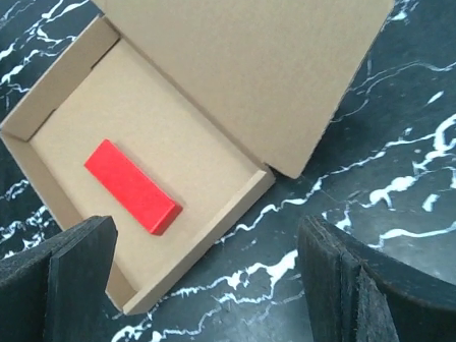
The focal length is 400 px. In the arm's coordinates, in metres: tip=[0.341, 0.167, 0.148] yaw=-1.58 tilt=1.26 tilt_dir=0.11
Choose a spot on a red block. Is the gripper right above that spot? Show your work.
Red block: pixel (150, 206)
Where the gripper would land: (274, 269)
Error right in the image: about -0.085 m
Error up in the image: about 0.047 m
Image right, in the arm's axes = (cos(yaw), sin(yaw)) = (cos(-1.58), sin(-1.58)) = (-0.009, -1.000)
Image up, in the arm's axes = (-sin(yaw), cos(yaw)) = (1.000, -0.009)
Move = error right * image right + error up * image up = -0.085 * (-0.009, -1.000) + 0.047 * (1.000, -0.009) = (0.048, 0.085) m
New position = tip + move = (0.341, 0.167) + (0.048, 0.085) = (0.389, 0.252) m
Distance to move = sqrt(0.048^2 + 0.085^2) = 0.098 m
Lined up (within 0.02 m)? 0.098 >= 0.02, so no
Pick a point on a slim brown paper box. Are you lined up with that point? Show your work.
Slim brown paper box: pixel (249, 29)
Where the gripper would land: (274, 269)
Error right in the image: about 0.012 m, after correcting for the viewing angle (in raw pixels, the point is left of the landing spot)
Error up in the image: about 0.118 m
Image right, in the arm's axes = (cos(yaw), sin(yaw)) = (cos(-1.58), sin(-1.58)) = (-0.009, -1.000)
Image up, in the arm's axes = (-sin(yaw), cos(yaw)) = (1.000, -0.009)
Move = error right * image right + error up * image up = 0.012 * (-0.009, -1.000) + 0.118 * (1.000, -0.009) = (0.118, -0.013) m
New position = tip + move = (0.341, 0.167) + (0.118, -0.013) = (0.459, 0.154) m
Distance to move = sqrt(0.118^2 + (-0.013)^2) = 0.119 m
Lined up (within 0.02 m)? 0.119 >= 0.02, so no
